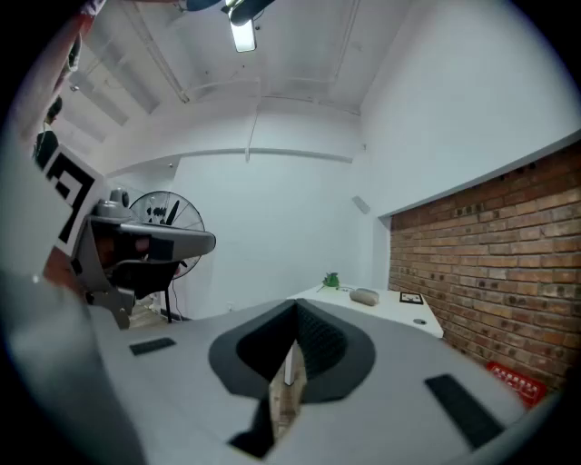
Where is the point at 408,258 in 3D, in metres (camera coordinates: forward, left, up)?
(0.959, -0.978, -0.238)

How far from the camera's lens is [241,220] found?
139.9 cm

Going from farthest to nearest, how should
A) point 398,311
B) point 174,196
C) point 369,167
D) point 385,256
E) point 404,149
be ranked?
point 369,167, point 385,256, point 174,196, point 404,149, point 398,311

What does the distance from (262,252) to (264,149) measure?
118.4cm

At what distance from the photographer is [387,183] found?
3.653ft

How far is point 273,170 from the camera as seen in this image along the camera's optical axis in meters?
1.478

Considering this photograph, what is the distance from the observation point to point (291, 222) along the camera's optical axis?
1.415 meters

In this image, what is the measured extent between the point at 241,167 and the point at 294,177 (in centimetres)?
64.7

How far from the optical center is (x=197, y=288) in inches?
50.47

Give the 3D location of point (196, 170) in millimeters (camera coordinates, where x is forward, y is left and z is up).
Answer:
(1450, 1254, 773)

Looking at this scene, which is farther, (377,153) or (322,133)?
(322,133)

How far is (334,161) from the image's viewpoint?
1526mm

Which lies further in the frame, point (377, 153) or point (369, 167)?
point (369, 167)

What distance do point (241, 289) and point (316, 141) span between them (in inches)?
74.37

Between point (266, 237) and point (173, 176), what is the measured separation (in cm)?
168.7

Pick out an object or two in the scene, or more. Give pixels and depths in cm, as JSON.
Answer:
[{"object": "case", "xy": [364, 296], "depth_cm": 69.9}, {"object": "distant table", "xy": [404, 315], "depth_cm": 49.5}]

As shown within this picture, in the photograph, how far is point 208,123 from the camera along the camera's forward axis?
150.3 cm

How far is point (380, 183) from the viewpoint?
1.208m
